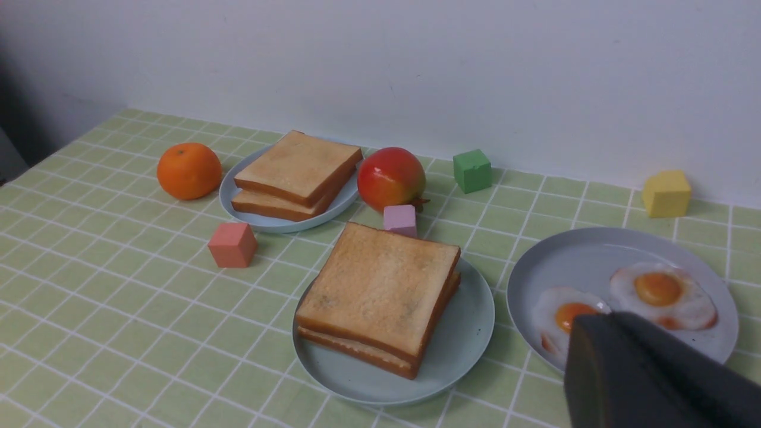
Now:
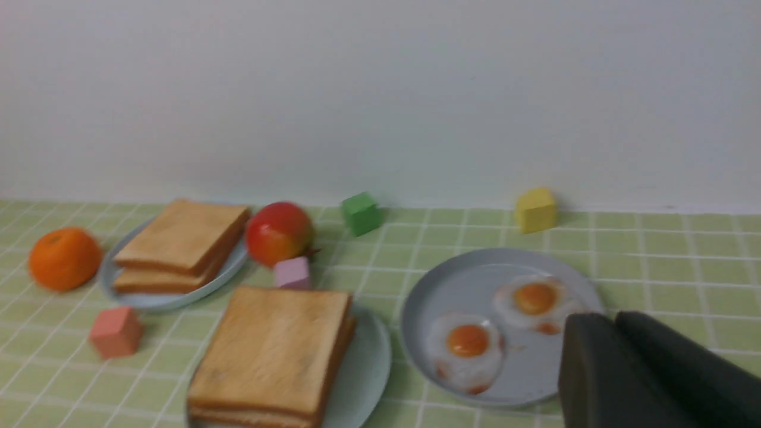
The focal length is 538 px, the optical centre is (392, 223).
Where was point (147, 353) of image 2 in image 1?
[260, 269]
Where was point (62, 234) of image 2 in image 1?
[191, 147]
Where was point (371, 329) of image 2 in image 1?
[475, 288]
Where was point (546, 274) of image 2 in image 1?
[673, 265]
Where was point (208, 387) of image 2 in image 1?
[317, 311]
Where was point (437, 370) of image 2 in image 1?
[542, 341]
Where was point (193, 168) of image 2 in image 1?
[315, 102]
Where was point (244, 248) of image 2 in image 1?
[354, 187]
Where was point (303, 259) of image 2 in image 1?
[411, 207]
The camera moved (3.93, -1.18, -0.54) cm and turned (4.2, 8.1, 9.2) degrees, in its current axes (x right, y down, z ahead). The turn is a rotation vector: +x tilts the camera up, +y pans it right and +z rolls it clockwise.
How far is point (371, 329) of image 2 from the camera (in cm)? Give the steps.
Match in image 1: (475, 288)
Lens distortion: small
With the camera's turn undone = (475, 288) rotated by (-4.2, -8.1, -9.2) degrees = (411, 319)
Shift in x = 411 - 371 = 40 px
Pixels from centre = 411 - 392 = 19 px
Depth = (focal length * move right - pixels from centre * move ahead) / shift = (538 * 3.93 - 19 * (-0.54)) / 40 = (2114.34 - (-10.26)) / 40 = 2124.6 / 40 = 53.1 cm
